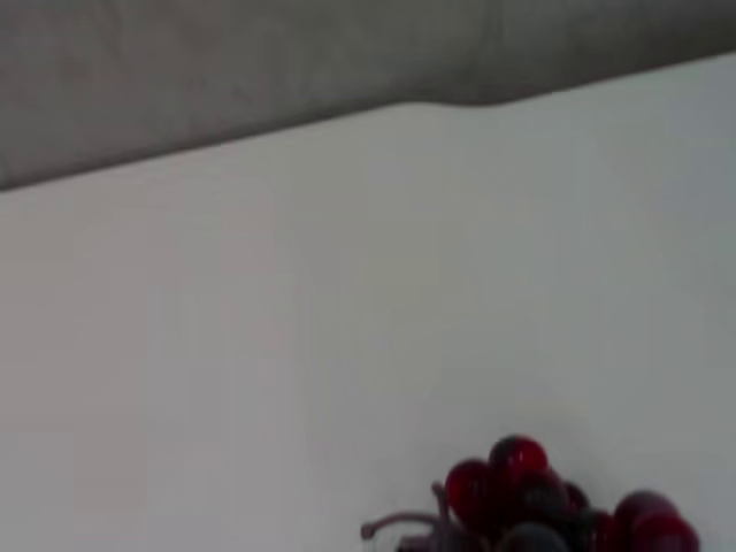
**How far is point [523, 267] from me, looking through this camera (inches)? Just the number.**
12.5

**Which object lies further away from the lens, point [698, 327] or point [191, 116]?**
point [191, 116]

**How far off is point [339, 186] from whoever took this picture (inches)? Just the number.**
14.7

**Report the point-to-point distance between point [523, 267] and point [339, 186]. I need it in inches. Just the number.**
4.3

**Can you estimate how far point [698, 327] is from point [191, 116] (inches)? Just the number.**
10.3

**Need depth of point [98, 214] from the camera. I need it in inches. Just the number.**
15.2

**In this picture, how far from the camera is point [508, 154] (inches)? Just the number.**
14.7

